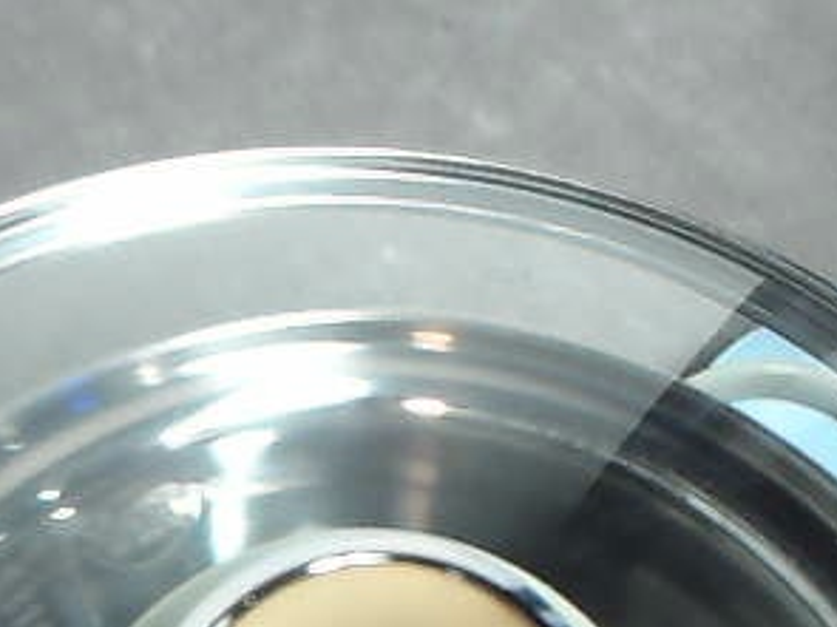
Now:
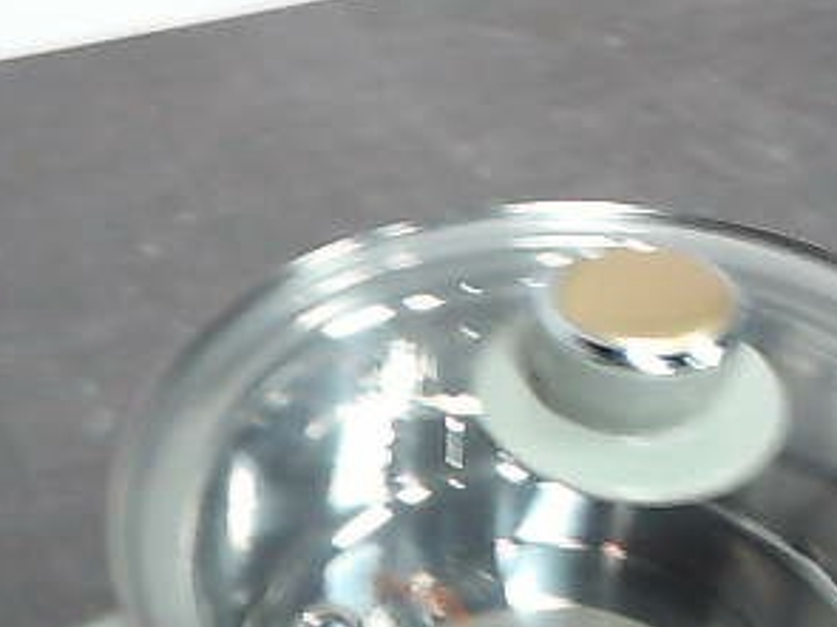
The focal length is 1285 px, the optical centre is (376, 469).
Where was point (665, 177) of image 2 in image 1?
[372, 32]
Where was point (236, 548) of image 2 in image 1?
out of view
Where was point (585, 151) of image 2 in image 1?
[269, 3]
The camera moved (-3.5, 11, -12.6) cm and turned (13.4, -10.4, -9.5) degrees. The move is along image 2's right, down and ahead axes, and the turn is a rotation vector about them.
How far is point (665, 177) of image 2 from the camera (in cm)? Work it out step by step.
Match in image 1: (372, 32)
Lens distortion: small
Without the rotation = (372, 32) rotated by (-13.4, 10.4, 9.5) degrees = (648, 366)
Shift in y = 366 - 177 = 189 px
Pixels from centre = 366 - 469 = -103 px
Depth = (focal length * move down - pixels from centre * move ahead) / shift = (1285 * 11 - (-103) * (-12.6)) / 189 = (14135 - 1297.8) / 189 = 12837.2 / 189 = 67.9 cm
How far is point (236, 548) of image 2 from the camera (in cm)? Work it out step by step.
Match in image 1: out of view, so can't triangulate
Estimated depth ~ 33.5 cm
